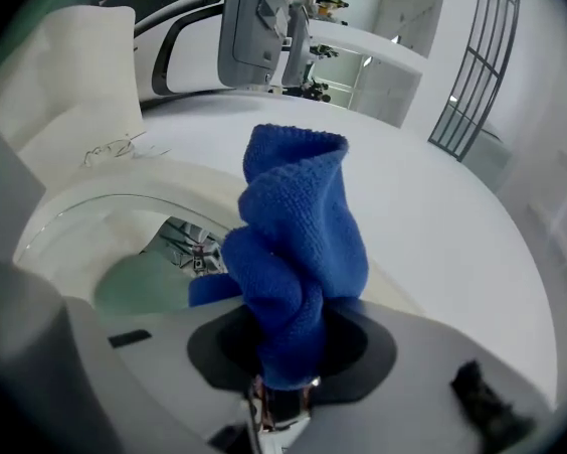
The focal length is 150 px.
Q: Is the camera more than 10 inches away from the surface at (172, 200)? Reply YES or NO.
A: NO
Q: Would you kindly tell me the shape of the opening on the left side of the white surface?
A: Round
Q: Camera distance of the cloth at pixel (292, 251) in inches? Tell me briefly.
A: Depth: 3.0 inches.
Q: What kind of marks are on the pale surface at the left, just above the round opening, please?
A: Thin dark scribbled lines
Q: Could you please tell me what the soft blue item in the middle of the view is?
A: A piece of cloth
